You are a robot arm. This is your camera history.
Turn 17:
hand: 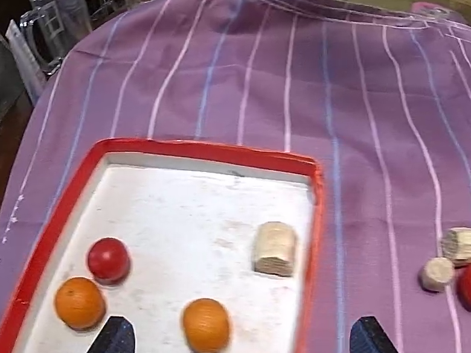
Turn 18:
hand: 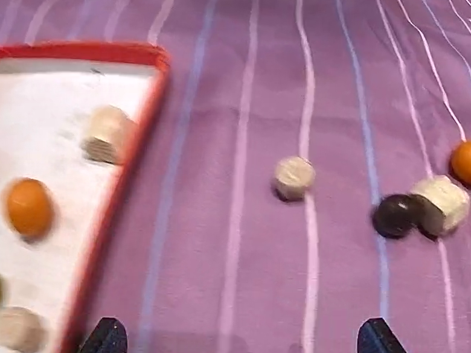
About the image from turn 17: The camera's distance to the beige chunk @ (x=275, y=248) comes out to 24.4 centimetres.
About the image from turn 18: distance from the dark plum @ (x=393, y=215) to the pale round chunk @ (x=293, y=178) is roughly 6.2 centimetres
